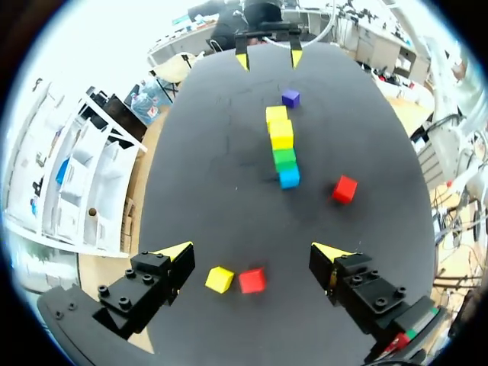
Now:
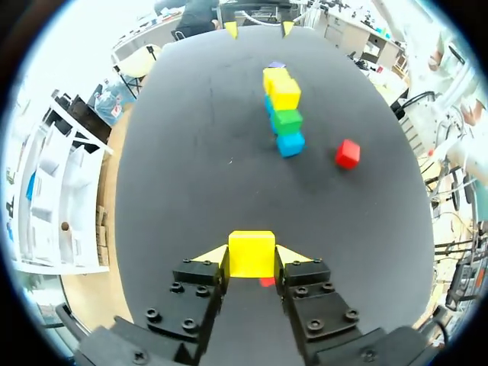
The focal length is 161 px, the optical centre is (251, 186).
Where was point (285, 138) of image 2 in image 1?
[282, 173]
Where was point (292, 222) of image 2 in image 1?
[278, 247]
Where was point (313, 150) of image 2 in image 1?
[311, 184]
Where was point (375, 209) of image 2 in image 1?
[365, 246]
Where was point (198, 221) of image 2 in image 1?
[203, 233]
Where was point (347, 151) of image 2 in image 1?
[342, 187]
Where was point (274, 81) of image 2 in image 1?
[271, 123]
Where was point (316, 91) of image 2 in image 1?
[326, 120]
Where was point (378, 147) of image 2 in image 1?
[383, 182]
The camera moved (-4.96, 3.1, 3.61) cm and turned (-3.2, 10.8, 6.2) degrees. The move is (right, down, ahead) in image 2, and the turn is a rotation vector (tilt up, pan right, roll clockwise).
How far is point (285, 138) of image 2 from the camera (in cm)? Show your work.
Match in image 1: (282, 173)
Lens distortion: small
With the camera's turn undone = (282, 173) rotated by (3.2, -10.8, -6.2) degrees = (249, 163)
Parallax in x = 249 - 285 = -36 px
Pixels from centre = 249 - 251 = -2 px
Depth = (focal length * move right - pixels from centre * move ahead) / parallax = (161 * (-4.96) - (-2) * 3.61) / (-36) = (-798.56 - (-7.22)) / (-36) = -791.34 / (-36) = 22.0 cm
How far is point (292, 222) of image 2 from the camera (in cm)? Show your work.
Match in image 1: (278, 247)
Lens distortion: small
With the camera's turn undone = (278, 247) rotated by (3.2, -10.8, -6.2) degrees = (253, 234)
Parallax in x = 253 - 292 = -39 px
Pixels from centre = 253 - 251 = 2 px
Depth = (focal length * move right - pixels from centre * move ahead) / parallax = (161 * (-4.96) - 2 * 3.61) / (-39) = (-798.56 - 7.22) / (-39) = -805.78 / (-39) = 20.7 cm
